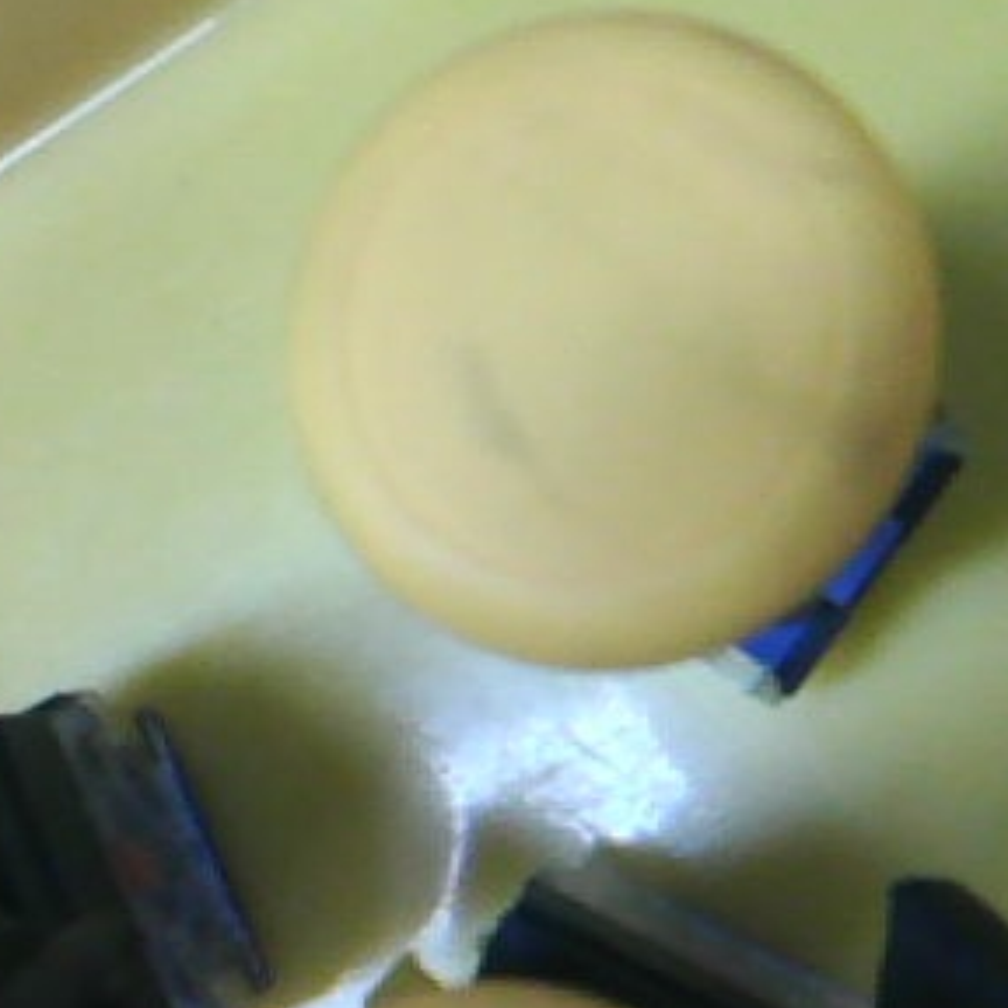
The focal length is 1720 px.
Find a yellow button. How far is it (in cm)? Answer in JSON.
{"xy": [614, 334], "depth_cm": 9.8}
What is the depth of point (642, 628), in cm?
9.8
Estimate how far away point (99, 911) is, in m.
0.155
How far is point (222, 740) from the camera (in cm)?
18.3
